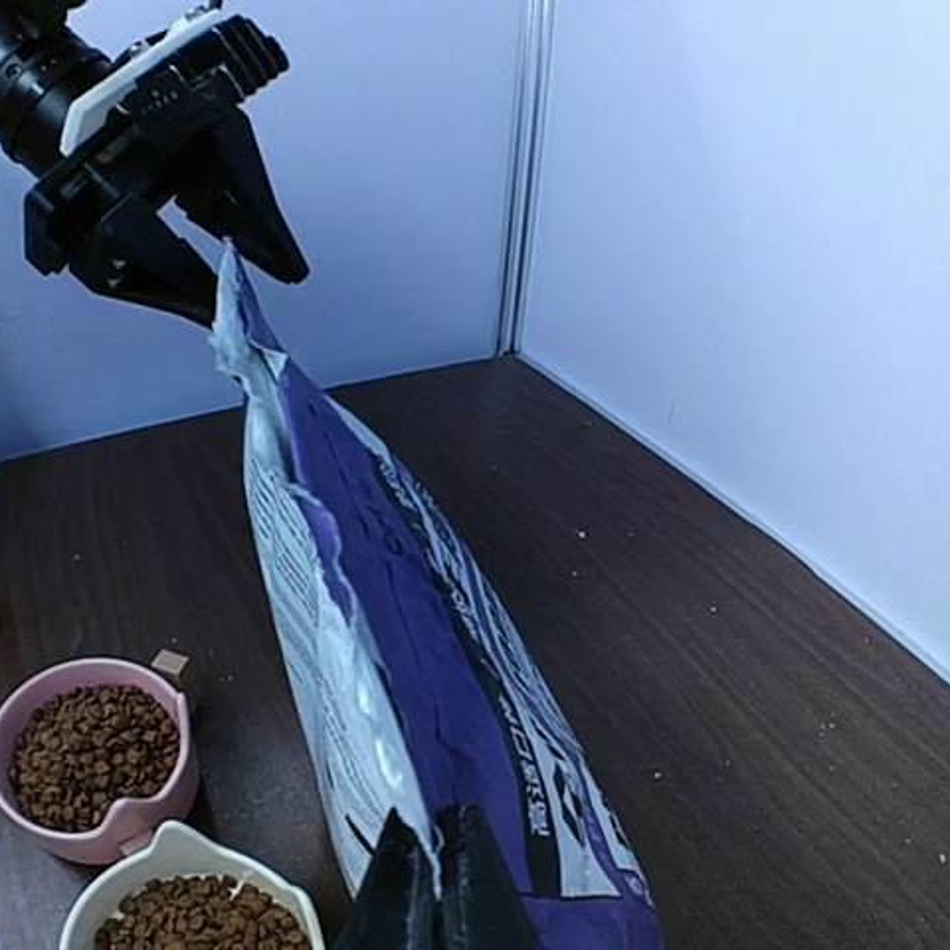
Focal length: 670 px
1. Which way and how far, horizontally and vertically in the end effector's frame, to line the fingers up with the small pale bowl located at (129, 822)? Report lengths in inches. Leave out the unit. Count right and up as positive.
(-6.0, -7.5)
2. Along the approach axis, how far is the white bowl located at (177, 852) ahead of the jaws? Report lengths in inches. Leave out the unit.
4.8
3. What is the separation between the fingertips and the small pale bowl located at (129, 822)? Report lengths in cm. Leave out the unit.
27.4
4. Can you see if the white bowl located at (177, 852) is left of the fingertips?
yes
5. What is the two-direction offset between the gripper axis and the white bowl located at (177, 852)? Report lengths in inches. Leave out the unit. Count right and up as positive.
(-5.0, -8.0)
